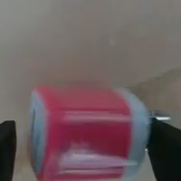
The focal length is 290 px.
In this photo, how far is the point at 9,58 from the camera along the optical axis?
0.389 feet

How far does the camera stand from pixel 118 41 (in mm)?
116

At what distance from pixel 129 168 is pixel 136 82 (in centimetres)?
3.5

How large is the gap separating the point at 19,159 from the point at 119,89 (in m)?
0.055

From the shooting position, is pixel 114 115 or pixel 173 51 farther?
pixel 173 51

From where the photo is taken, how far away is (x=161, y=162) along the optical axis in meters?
0.099

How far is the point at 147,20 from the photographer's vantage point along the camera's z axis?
0.113 m

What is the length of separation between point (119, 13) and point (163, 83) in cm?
3.2

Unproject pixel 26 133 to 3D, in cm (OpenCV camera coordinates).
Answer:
(-2.8, 1.9, 12.8)

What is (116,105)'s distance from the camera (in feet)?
0.320

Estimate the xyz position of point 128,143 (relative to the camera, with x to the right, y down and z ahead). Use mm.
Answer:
(12, 17, 98)

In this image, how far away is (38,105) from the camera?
0.098 meters

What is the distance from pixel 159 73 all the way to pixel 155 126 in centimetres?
2.5

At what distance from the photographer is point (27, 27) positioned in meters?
0.115

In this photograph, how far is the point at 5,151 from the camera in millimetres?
88

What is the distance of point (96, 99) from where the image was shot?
100mm

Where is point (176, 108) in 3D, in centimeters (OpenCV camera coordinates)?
(3.4, 0.7, 12.3)

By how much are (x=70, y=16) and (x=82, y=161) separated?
0.055 meters

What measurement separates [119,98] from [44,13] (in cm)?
4.4

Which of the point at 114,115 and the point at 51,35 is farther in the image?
the point at 51,35
